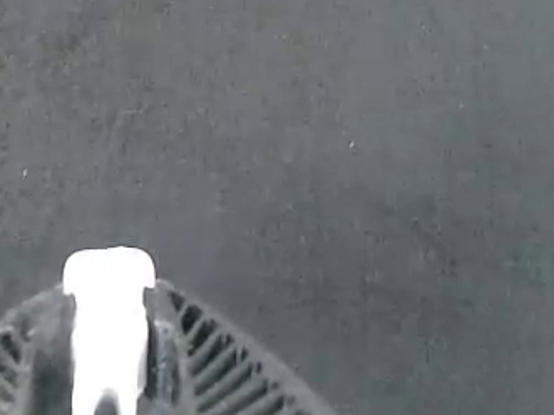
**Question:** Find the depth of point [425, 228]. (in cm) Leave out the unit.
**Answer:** 25.3

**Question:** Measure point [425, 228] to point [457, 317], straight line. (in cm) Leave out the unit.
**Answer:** 2.9

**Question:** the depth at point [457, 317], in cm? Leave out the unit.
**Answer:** 24.9

